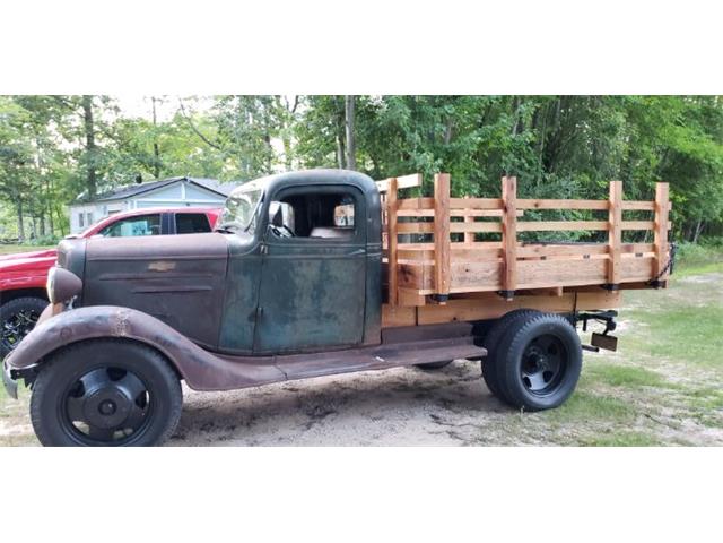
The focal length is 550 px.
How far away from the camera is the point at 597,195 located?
15.3m

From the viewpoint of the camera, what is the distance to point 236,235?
168 inches

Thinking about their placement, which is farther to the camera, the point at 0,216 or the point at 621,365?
the point at 0,216

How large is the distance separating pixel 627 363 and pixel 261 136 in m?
10.3

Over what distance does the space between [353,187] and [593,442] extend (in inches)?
101

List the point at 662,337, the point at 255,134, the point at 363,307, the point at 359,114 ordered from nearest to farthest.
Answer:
the point at 363,307 < the point at 662,337 < the point at 359,114 < the point at 255,134

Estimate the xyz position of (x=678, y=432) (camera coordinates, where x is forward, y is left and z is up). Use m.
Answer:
(4.14, -2.38, -1.21)

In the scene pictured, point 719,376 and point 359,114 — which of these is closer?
point 719,376

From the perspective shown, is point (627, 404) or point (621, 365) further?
point (621, 365)

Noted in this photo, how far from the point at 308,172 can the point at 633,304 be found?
27.4 feet

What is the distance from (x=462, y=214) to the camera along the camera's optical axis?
5.38m

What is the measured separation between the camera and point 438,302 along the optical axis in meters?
4.17

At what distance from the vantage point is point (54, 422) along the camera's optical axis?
3.39m

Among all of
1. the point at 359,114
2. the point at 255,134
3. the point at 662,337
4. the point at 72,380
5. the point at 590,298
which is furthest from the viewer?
the point at 255,134

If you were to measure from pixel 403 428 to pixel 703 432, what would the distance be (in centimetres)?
225

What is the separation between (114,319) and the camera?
3.47 m

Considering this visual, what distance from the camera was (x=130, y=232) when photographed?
6820mm

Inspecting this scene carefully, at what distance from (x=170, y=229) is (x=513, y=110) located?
30.4 ft

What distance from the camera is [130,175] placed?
60.3 feet

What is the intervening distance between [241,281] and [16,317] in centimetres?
355

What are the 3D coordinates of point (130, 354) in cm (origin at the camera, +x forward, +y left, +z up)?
(351, 147, -53)

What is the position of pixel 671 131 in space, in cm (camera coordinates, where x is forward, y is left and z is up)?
(1612, -906, 408)

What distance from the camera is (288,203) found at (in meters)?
4.39
